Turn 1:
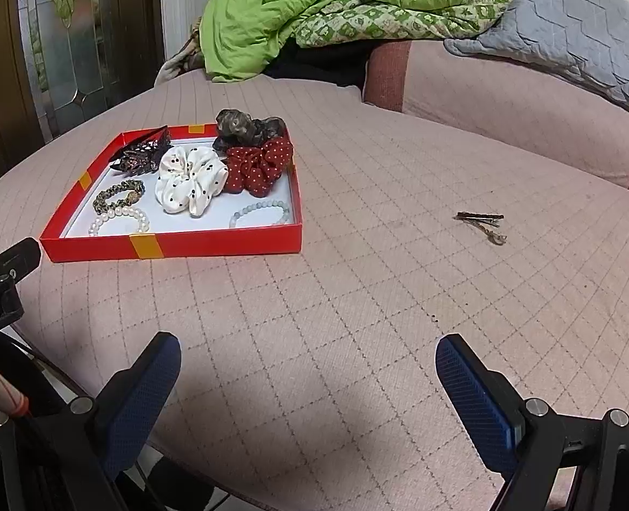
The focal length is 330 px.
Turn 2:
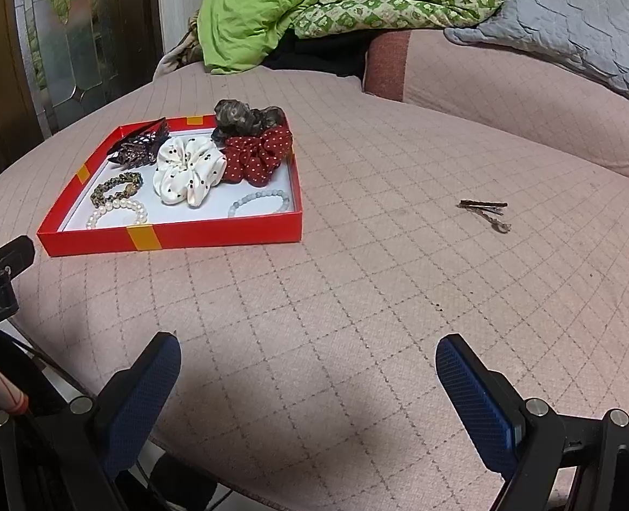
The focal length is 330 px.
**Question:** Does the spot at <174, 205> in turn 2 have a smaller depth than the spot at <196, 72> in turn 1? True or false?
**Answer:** true

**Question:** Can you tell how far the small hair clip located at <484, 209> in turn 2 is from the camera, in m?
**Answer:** ~0.355 metres

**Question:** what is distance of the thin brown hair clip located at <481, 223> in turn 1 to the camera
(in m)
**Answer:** ~0.363 metres

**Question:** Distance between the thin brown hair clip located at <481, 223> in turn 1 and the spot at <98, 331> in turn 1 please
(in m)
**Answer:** ~0.413 metres

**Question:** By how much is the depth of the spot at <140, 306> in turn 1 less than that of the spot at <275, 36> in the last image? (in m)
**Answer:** 0.462 metres

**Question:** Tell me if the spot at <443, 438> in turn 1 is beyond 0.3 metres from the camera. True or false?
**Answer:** false

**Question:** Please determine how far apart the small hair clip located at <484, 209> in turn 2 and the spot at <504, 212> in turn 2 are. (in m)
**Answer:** ~0.031 metres

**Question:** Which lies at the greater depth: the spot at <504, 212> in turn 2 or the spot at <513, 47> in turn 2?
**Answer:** the spot at <513, 47> in turn 2

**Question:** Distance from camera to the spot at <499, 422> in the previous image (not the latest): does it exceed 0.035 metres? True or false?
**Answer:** true

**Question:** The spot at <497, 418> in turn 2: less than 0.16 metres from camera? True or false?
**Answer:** true

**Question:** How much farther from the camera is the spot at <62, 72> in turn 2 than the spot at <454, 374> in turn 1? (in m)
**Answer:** 0.602 metres

